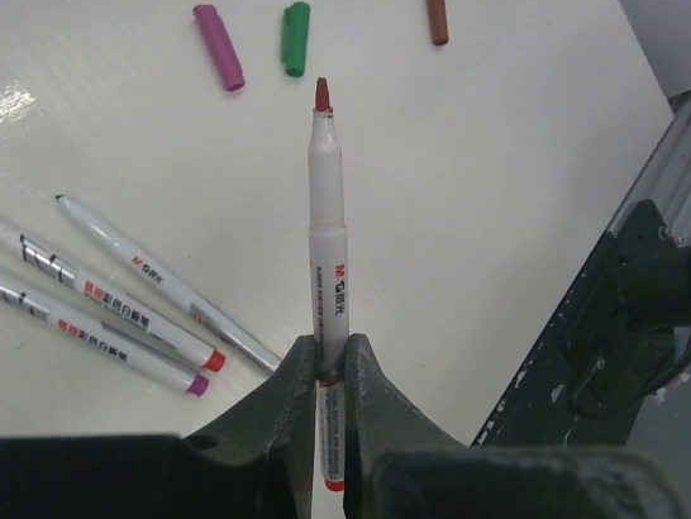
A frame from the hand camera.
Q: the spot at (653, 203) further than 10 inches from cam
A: Yes.
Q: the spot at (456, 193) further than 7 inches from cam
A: Yes.
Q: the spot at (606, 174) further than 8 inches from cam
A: Yes.
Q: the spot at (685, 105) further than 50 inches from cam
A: No.
